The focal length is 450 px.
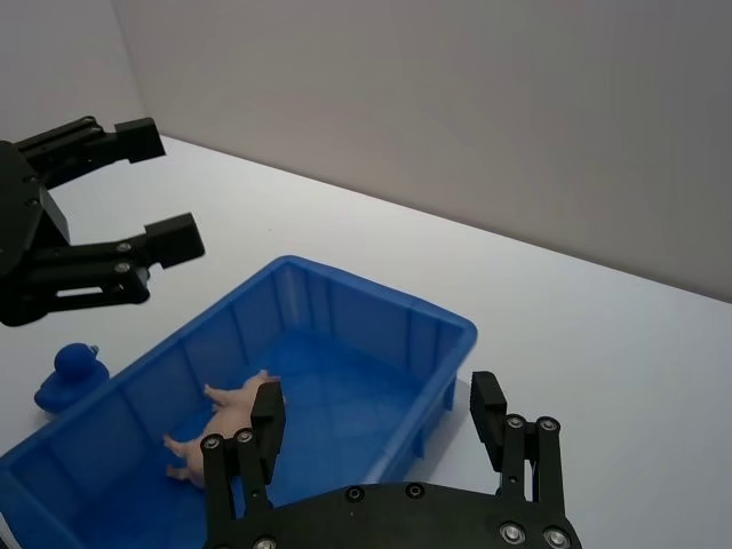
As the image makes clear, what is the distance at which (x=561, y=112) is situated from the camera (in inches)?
17.06

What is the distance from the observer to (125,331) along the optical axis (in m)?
0.426

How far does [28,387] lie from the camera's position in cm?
37.2

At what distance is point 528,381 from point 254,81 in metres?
0.539

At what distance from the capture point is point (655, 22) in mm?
359

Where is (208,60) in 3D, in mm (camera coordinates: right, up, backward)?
(-231, 322, -668)

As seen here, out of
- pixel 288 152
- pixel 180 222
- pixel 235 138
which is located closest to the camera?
pixel 180 222

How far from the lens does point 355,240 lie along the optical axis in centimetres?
53.3

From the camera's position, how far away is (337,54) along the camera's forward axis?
539 mm

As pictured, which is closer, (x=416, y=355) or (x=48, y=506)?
(x=48, y=506)

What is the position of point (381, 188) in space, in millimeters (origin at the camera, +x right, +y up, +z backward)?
(24, 117, -608)

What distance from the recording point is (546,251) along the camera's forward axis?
50.1cm

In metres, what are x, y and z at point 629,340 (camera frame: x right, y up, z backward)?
(0.234, -0.057, -0.393)

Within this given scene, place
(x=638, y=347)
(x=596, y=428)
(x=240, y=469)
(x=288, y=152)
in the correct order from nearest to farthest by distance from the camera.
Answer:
(x=240, y=469) → (x=596, y=428) → (x=638, y=347) → (x=288, y=152)

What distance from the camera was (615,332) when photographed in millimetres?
401

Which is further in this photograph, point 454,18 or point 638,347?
point 454,18

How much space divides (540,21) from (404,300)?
289mm

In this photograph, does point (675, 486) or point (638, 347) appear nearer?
point (675, 486)

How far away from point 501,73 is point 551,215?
159 millimetres

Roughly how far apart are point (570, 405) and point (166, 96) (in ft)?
2.550

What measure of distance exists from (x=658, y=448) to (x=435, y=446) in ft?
0.508

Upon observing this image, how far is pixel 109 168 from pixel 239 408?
1.915ft

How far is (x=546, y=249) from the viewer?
51.2cm
